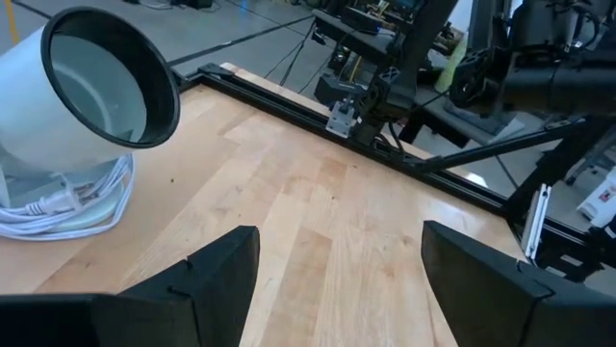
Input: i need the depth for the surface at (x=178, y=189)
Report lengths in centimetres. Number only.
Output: 39.1
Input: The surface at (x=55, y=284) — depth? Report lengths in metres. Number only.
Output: 0.256
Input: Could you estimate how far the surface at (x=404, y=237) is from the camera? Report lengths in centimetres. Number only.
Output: 48.6
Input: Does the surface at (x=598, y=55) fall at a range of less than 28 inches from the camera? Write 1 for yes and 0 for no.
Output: 1
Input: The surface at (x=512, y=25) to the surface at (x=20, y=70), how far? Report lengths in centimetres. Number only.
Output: 48.6
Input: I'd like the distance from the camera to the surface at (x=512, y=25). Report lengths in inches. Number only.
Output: 14.9
